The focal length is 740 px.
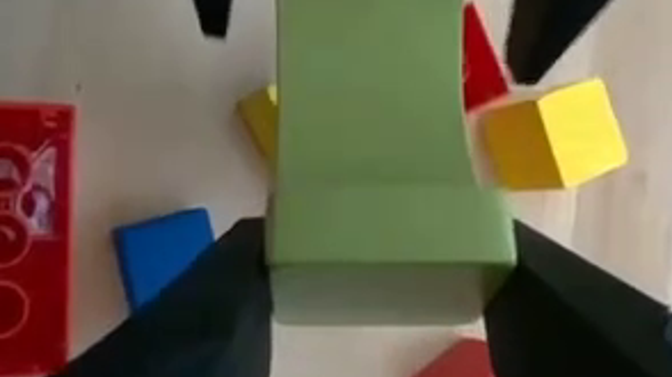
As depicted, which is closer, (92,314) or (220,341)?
(220,341)

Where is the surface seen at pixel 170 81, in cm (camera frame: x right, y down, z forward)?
(-4.8, -3.1, 21.1)

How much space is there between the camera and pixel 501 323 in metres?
0.095

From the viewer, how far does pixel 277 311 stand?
10.4 centimetres

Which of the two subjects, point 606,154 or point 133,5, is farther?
point 606,154

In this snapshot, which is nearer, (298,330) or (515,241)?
(515,241)

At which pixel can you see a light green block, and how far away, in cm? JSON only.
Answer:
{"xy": [371, 108], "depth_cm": 9.9}

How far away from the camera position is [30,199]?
0.174 m

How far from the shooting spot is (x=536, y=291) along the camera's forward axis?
0.274 ft

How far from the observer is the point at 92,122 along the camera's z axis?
20.1cm

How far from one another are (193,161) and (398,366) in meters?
0.091

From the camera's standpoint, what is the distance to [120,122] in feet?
0.671

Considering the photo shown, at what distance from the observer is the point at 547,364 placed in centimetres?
8.2

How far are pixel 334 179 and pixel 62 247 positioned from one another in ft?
0.348

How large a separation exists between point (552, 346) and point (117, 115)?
0.154 meters

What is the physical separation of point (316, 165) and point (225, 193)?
12.4 cm

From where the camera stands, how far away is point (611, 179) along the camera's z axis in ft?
0.924

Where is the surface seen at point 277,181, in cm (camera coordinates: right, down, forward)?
(-0.8, -0.1, 9.6)
